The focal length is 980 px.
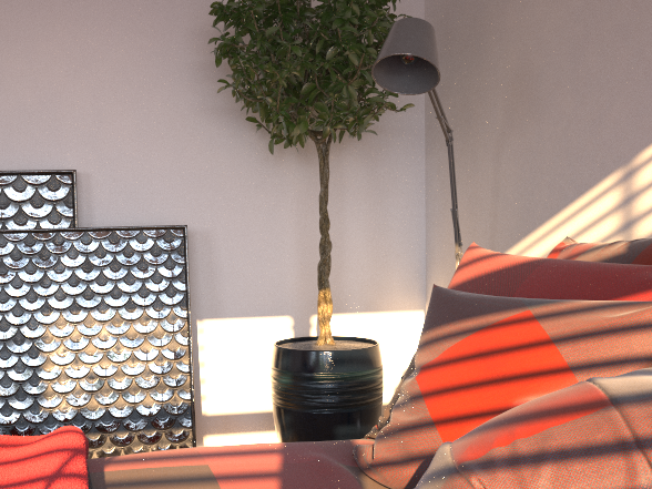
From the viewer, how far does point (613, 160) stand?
2947 mm

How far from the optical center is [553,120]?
3.27 metres

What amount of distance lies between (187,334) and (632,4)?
1986 millimetres

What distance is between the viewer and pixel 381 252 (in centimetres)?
428

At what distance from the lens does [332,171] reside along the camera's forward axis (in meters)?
4.20

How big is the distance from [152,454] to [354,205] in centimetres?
226

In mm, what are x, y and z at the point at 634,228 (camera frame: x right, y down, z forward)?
(860, -41, 2853)

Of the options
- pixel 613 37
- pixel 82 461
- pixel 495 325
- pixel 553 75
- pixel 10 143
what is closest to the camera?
pixel 82 461

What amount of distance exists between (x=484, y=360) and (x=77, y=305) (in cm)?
214

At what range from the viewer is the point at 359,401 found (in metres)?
3.67

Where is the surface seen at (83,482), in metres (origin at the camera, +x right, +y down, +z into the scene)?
(-0.41, 0.40, 1.62)

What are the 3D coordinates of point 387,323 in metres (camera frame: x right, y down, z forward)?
(0.26, 0.34, 4.30)

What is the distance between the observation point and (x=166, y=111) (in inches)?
157

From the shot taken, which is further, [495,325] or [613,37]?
[613,37]

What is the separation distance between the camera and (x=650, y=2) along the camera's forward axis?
2.77 m

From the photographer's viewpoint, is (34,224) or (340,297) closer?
(34,224)

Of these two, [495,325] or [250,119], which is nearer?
[495,325]

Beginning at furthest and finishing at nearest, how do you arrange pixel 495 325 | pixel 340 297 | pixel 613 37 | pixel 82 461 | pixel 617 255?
pixel 340 297 > pixel 613 37 > pixel 617 255 > pixel 495 325 > pixel 82 461

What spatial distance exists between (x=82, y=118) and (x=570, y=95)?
1.88 m

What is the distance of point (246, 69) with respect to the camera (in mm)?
3560

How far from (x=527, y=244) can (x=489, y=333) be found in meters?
1.44

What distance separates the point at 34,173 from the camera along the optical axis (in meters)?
3.77

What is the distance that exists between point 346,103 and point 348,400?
1.09 meters
